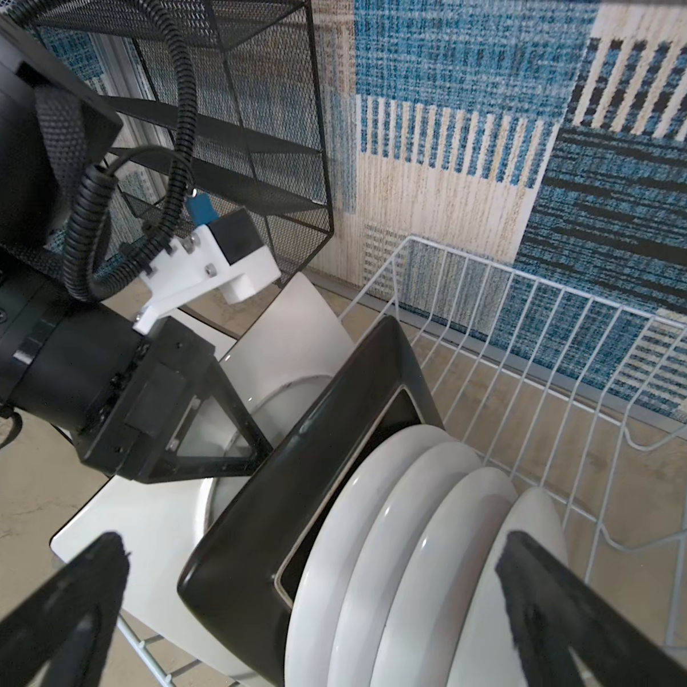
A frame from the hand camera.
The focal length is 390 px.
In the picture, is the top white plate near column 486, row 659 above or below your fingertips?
below
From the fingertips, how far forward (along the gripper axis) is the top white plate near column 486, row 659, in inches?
~1.3 in
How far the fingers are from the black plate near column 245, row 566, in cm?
~11.5 cm
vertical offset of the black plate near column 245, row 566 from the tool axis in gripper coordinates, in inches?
3.6 in down
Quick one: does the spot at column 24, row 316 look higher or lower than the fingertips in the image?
higher
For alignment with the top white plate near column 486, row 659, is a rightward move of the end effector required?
yep
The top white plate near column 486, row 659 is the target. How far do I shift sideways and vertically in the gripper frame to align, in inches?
3.1 in to the right, 4.4 in down
